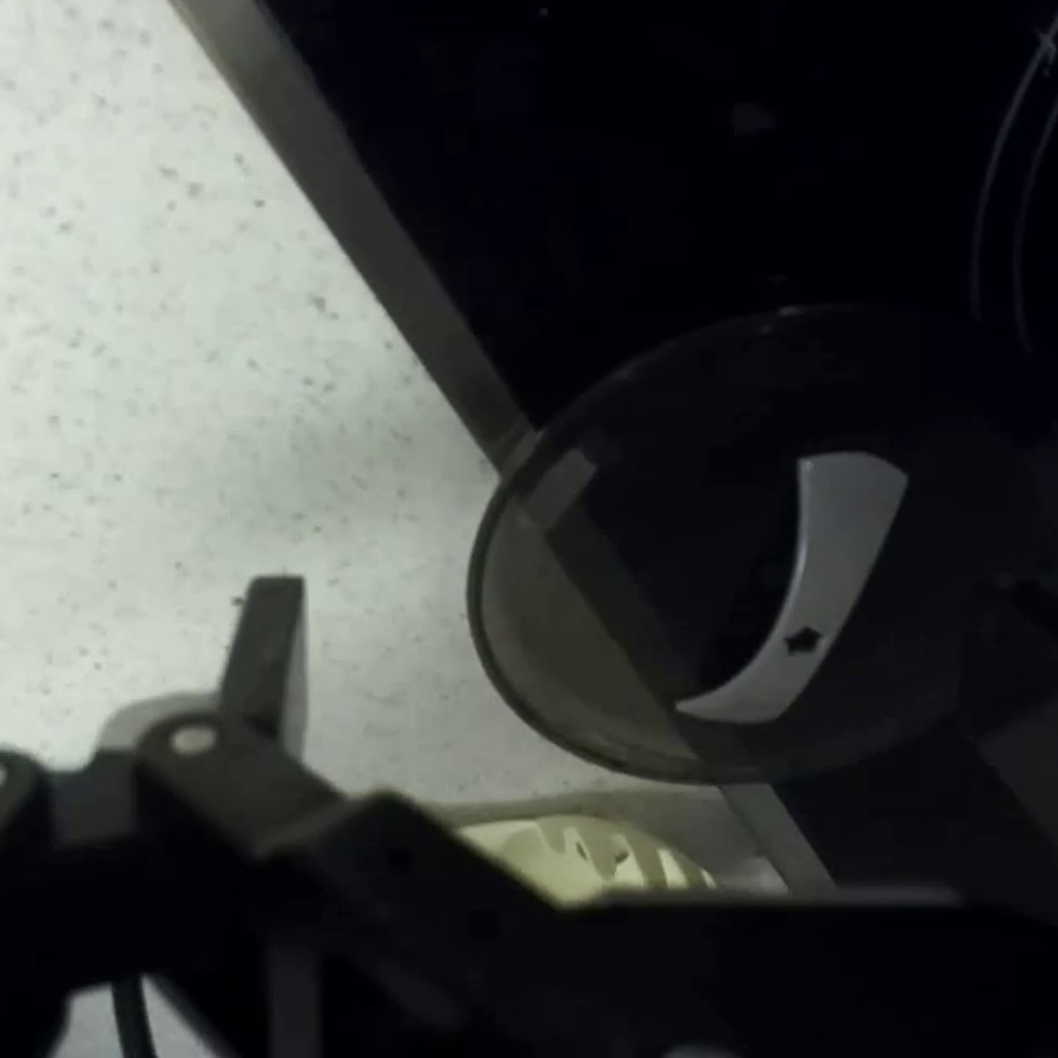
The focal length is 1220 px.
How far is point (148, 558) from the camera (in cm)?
22.5
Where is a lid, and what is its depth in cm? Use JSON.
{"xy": [776, 507], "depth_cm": 21.0}
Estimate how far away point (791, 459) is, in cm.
20.4
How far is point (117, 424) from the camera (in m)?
0.207
